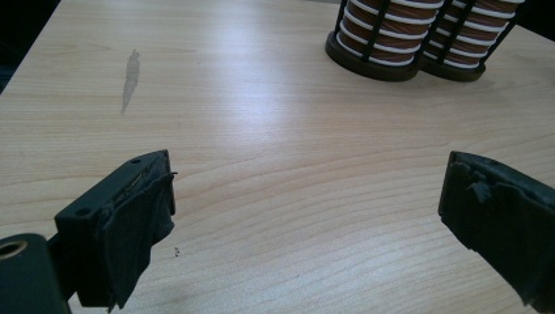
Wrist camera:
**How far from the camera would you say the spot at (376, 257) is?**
The spot at (376, 257) has a depth from the camera of 0.143 m.

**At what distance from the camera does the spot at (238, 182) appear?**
The spot at (238, 182) is at a depth of 0.163 m.

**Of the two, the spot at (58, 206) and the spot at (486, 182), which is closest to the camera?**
When the spot at (58, 206) and the spot at (486, 182) are compared by distance to the camera, the closer is the spot at (486, 182).

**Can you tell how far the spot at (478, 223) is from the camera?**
Relative to the camera, the spot at (478, 223) sits at a depth of 0.078 m.

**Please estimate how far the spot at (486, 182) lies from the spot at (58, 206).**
Taking depth into account, the spot at (486, 182) and the spot at (58, 206) are 0.172 m apart.

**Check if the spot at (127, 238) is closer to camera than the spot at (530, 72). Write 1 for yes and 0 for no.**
1

